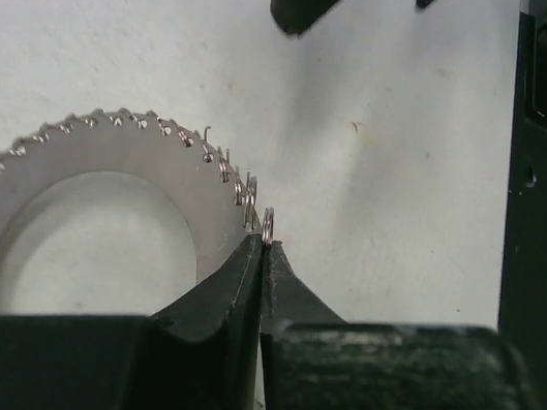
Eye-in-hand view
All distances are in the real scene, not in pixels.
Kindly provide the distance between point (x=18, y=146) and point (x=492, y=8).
Straight line: 396 millimetres.
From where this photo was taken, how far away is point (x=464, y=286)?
I'd estimate 220 millimetres.
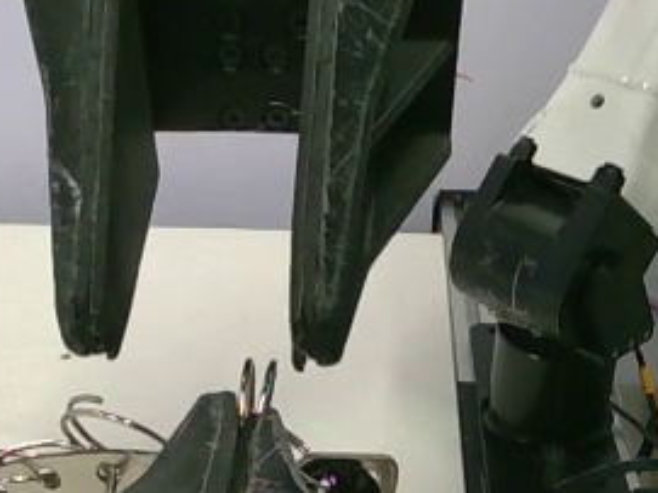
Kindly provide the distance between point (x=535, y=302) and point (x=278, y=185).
Straight line: 392 millimetres.
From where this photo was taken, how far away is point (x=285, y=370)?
I'd estimate 581 millimetres.
